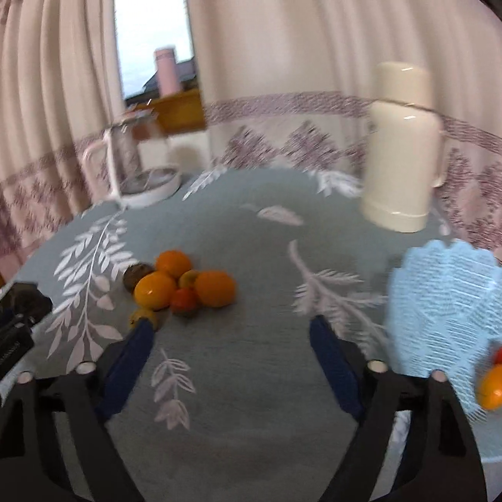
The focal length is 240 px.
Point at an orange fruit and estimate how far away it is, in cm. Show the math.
Location: (215, 288)
Edge pixels: (194, 289), (235, 289)
Apparent span = 235 - 194 = 41 px
Physical span ≈ 3.9 cm
Depth = focal length · physical span / apparent span = 240 · 3.9 / 41 = 22.8 cm
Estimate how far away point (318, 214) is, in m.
0.341
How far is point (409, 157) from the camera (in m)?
0.231
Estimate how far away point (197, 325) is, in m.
0.216
